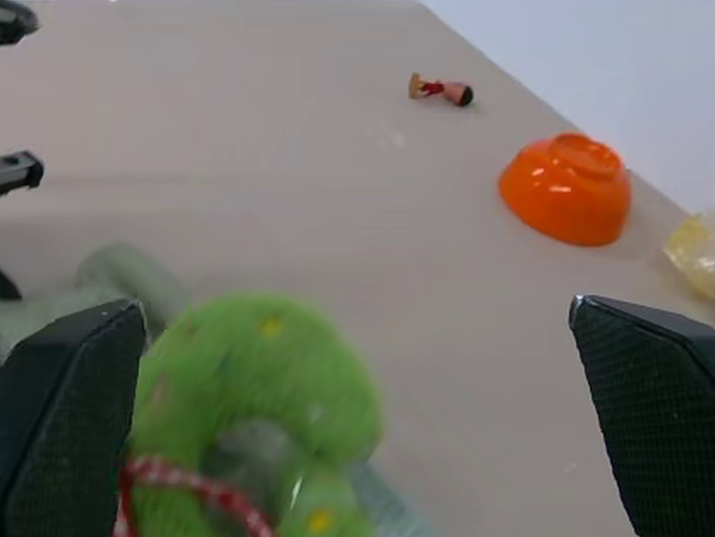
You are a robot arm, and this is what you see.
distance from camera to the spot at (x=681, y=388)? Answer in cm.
The camera is 8.0 cm from the spot at (x=681, y=388).
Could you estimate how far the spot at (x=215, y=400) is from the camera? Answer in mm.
Roughly 167 mm.
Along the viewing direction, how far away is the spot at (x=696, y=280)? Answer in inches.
It's 20.8 in away.
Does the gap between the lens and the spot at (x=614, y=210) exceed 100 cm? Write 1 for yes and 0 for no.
0
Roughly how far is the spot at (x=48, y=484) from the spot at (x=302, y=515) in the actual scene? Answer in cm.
Looks like 10.8 cm.
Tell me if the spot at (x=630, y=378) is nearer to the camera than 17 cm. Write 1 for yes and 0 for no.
1
